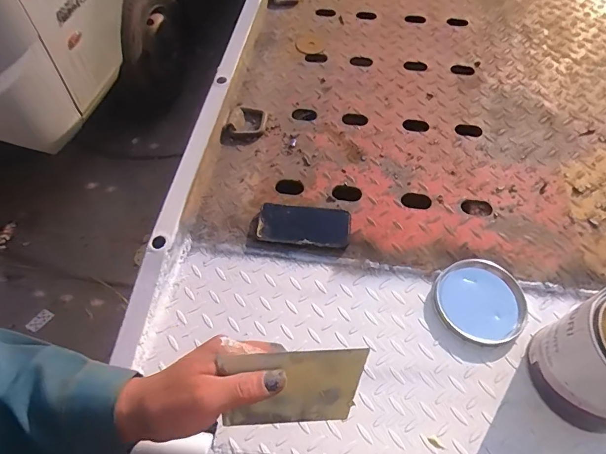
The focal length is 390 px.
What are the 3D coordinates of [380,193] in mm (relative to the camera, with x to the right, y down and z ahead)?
(146, -64, 736)

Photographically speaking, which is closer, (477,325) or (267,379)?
(267,379)

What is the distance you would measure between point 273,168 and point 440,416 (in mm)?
511

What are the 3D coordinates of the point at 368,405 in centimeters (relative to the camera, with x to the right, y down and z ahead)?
(9.1, 24.7, 54.1)

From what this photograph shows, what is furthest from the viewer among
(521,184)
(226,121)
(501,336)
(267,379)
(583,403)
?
(226,121)

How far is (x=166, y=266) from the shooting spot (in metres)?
0.617

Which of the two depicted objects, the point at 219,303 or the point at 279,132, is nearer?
the point at 219,303

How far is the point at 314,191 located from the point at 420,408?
0.401 m

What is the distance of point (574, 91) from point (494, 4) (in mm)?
368

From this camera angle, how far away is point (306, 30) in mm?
1004

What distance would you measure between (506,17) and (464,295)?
0.839 m

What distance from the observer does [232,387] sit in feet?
1.055

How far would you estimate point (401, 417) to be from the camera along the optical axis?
53.3cm

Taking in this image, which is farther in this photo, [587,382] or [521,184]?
[521,184]

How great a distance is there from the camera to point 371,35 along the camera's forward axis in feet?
3.215

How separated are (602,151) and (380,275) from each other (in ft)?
1.792

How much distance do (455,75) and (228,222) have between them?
63.6cm

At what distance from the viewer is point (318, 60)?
3.160 feet

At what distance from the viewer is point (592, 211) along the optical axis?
2.336ft

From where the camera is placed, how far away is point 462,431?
52.2 centimetres

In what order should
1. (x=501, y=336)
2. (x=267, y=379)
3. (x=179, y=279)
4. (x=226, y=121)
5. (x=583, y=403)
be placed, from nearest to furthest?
(x=267, y=379) → (x=583, y=403) → (x=501, y=336) → (x=179, y=279) → (x=226, y=121)

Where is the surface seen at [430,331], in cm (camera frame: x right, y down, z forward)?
(19.5, 16.0, 59.9)

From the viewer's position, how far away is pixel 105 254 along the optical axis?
174.6 centimetres
